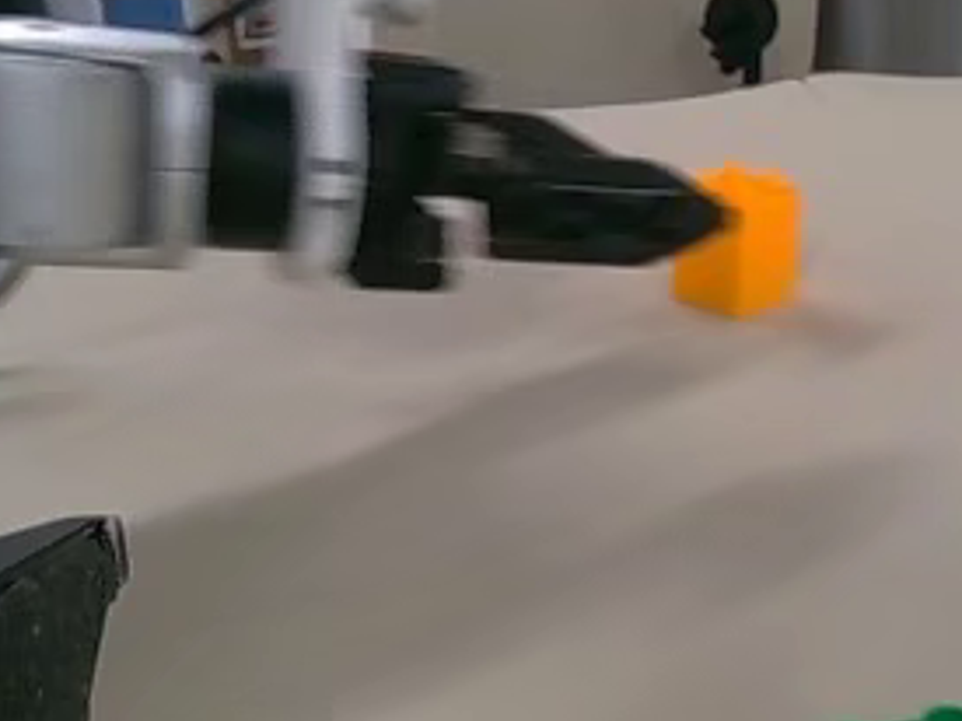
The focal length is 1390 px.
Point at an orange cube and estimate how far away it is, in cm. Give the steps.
Pixel: (739, 274)
Opposite edges: (722, 313), (769, 173)
Span in the image = √((769 - 722)² + (313 - 173)²) = 148 px
True span ≈ 4.7 cm
Depth = focal length × true span / span in the image = 1390 × 4.7 / 148 = 44.1 cm
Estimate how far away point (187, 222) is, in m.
0.34
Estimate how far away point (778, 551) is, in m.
0.33
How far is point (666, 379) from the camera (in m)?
0.42
